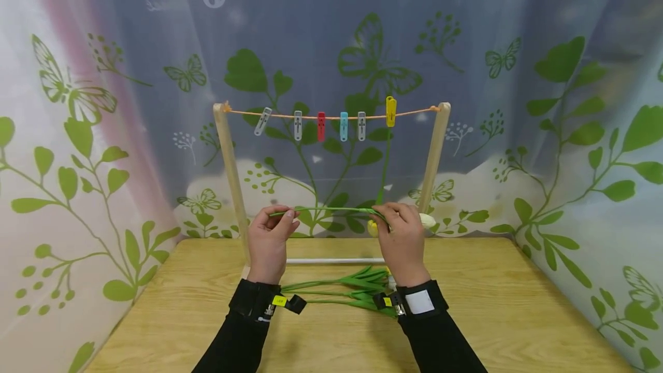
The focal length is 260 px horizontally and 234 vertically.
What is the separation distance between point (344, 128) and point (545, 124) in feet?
1.44

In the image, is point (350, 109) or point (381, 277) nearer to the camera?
point (350, 109)

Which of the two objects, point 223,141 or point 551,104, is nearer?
point 223,141

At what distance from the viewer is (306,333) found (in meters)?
0.53

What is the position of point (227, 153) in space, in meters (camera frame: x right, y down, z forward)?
(-0.191, -0.068, 0.482)

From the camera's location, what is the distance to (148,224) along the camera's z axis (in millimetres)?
664

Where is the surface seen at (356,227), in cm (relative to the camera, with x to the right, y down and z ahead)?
(7.2, 13.2, 76.5)

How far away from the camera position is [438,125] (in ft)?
1.56

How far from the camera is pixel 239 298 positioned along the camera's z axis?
41.6 cm

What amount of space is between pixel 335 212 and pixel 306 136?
254mm

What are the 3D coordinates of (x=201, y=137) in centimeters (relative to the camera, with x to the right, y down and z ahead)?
(-29.2, -12.4, 58.7)

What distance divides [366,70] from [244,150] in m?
0.33

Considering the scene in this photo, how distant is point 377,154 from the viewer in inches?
24.35

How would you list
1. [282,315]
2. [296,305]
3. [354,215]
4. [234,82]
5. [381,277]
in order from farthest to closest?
1. [354,215]
2. [381,277]
3. [282,315]
4. [234,82]
5. [296,305]

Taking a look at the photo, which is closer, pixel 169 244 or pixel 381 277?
pixel 381 277

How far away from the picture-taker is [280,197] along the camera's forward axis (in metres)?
0.69

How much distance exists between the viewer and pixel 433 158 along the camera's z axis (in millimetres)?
507

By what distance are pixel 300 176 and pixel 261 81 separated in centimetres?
24.7

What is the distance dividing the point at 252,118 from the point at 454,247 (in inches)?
26.09

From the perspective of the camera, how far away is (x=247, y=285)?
0.42 metres

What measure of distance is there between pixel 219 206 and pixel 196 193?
0.229ft

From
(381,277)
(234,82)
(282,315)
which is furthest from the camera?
(381,277)

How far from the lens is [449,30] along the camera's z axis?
44.6 centimetres
